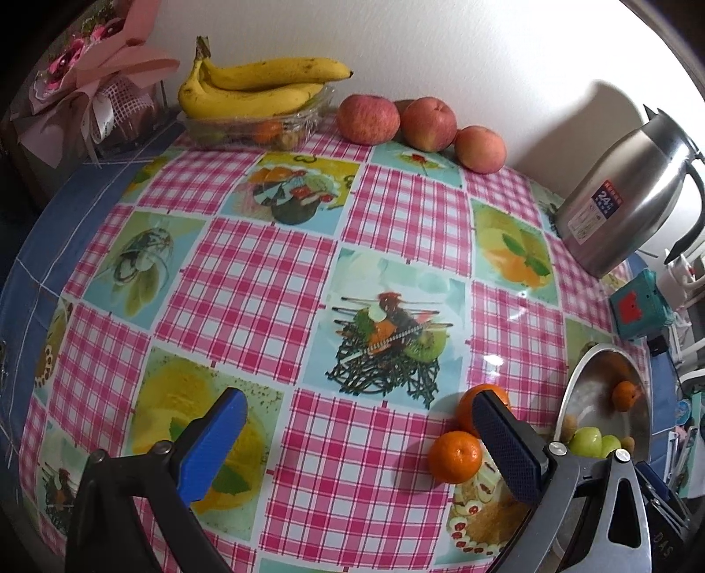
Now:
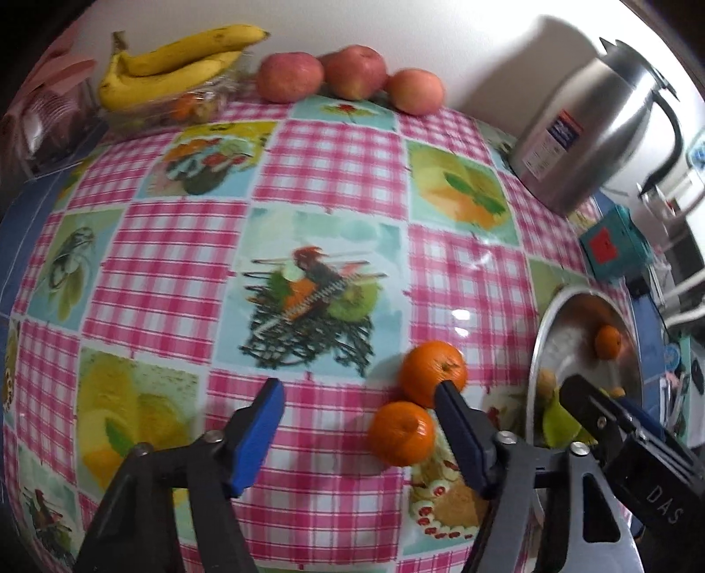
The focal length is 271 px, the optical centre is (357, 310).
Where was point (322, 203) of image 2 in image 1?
[401, 253]
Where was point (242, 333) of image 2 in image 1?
[330, 360]
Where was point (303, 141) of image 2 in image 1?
[383, 188]
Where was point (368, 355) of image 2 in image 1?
[434, 391]
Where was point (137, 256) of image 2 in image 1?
[221, 271]
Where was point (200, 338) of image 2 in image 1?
[287, 360]
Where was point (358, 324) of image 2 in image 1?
[428, 365]
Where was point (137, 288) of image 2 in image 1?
[221, 302]
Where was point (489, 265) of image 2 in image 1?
[533, 322]
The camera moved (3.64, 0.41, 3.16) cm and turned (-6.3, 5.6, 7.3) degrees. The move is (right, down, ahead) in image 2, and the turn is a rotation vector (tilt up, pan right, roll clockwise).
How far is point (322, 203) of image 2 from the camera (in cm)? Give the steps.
Match in image 1: (401, 253)
Lens distortion: too large to triangulate
Depth by eye ≈ 19.6 cm
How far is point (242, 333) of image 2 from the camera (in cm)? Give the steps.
Match in image 1: (330, 360)
Lens distortion: too large to triangulate
Depth by eye ≈ 15.6 cm
